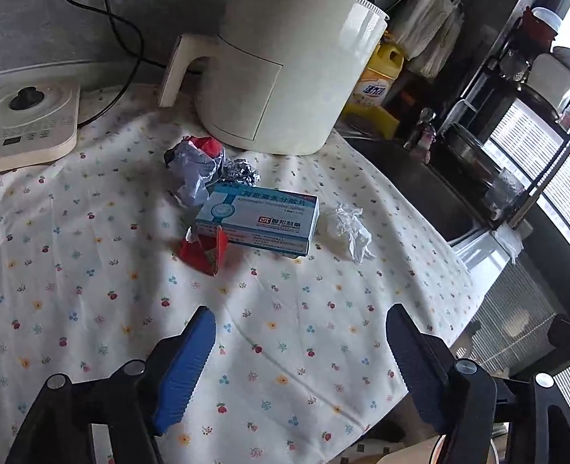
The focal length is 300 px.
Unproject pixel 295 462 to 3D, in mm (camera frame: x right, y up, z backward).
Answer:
(5, -158, -157)

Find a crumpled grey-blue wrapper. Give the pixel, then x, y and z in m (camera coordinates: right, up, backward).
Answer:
(194, 167), at (-0.087, 0.062, -0.269)

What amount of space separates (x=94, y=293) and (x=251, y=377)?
0.134 metres

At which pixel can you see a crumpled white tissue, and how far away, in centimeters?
(350, 231), 32.0 centimeters

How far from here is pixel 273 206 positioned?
0.888ft

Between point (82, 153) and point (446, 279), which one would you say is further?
point (446, 279)

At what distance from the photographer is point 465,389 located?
59 mm

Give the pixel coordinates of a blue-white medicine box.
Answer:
(259, 224)

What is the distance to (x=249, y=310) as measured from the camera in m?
0.234

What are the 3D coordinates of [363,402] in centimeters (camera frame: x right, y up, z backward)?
(6.3, -13.9, -20.6)

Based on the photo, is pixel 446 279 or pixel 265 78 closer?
pixel 265 78

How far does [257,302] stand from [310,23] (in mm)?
298

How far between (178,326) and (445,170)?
2.407 feet

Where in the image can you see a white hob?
(19, 131)

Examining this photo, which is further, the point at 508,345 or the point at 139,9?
the point at 508,345

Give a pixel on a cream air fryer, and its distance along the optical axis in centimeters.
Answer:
[285, 66], 30.4 centimeters

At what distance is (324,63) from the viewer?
31.6 centimetres

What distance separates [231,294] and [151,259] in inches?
2.84

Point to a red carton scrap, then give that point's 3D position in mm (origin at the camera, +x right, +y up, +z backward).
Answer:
(204, 250), at (-70, -16, -249)

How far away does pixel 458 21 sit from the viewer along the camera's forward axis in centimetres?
54.8

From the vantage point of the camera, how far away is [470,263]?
17.15 inches

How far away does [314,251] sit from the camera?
310 millimetres

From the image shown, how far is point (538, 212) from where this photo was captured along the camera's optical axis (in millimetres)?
651
